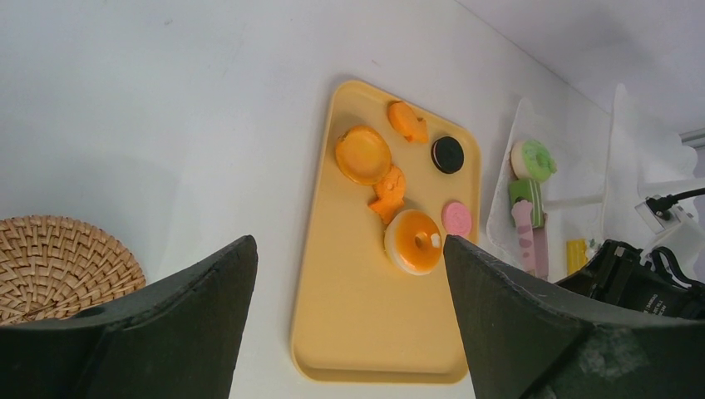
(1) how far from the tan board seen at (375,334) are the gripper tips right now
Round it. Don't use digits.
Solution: twenty-four centimetres
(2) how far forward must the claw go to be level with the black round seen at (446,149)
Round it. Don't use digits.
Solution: twenty-five centimetres
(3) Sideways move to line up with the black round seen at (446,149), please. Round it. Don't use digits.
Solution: twelve centimetres to the right
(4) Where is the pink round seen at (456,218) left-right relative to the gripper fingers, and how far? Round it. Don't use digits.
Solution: thirteen centimetres to the right
